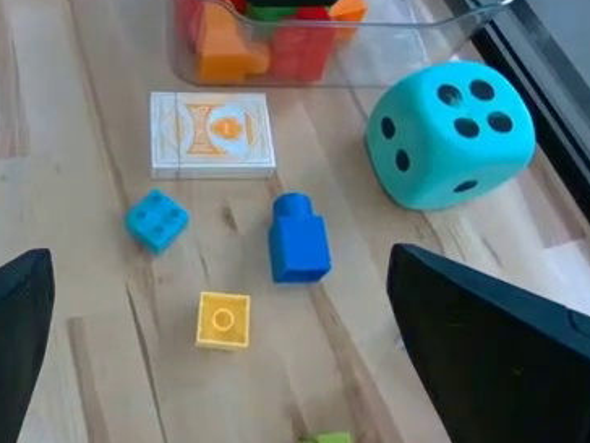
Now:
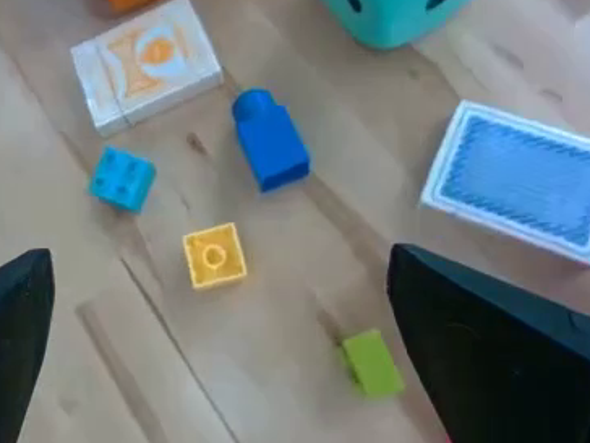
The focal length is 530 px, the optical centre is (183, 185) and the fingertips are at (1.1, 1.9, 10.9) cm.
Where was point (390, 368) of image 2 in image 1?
out of view
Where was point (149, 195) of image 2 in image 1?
[174, 244]
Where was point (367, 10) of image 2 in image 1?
[412, 172]
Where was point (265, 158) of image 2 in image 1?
[294, 253]
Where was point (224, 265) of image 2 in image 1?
[229, 331]
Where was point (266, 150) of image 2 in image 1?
[297, 246]
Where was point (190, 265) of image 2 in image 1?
[199, 319]
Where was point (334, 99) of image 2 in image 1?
[355, 230]
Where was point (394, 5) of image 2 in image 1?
[437, 177]
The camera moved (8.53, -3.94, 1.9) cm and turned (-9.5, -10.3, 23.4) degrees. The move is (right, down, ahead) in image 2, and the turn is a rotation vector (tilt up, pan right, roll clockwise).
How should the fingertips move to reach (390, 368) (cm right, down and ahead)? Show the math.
In image 1: out of view, so can't triangulate
Depth by eye ≈ 26.4 cm
Right of the camera = (x - centre x) · depth / focal length = (390 - 183) · 26.4 / 530 = 10.3 cm
Down from the camera = (y - centre y) · depth / focal length = (368 - 185) · 26.4 / 530 = 9.1 cm
Offset = (right, down, depth) - fingertips = (10.3, 9.1, 26.4) - (1.1, 1.9, 10.9) = (9.2, 7.2, 15.5) cm
Is that point where the fingertips would close? no
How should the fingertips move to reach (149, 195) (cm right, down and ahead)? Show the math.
In image 1: (174, 244)
Lens distortion: small
Corrected for the turn = (174, 244) rotated by (9.5, 10.3, -23.4) degrees = (274, 138)
Shift in x = 274 - 149 = 125 px
Pixels from centre = 274 - 183 = 91 px
Depth = (focal length · move right - pixels from centre · move ahead) / shift = (530 · 8.53 - 91 · 1.9) / 125 = (4520.9 - 172.9) / 125 = 4348 / 125 = 34.8 cm
Right of the camera = (x - centre x) · depth / focal length = (149 - 183) · 34.8 / 530 = -2.2 cm
Down from the camera = (y - centre y) · depth / focal length = (195 - 185) · 34.8 / 530 = 0.7 cm
Offset = (right, down, depth) - fingertips = (-2.2, 0.7, 34.8) - (1.1, 1.9, 10.9) = (-3.3, -1.2, 23.9) cm
Is that point where the fingertips would close? no
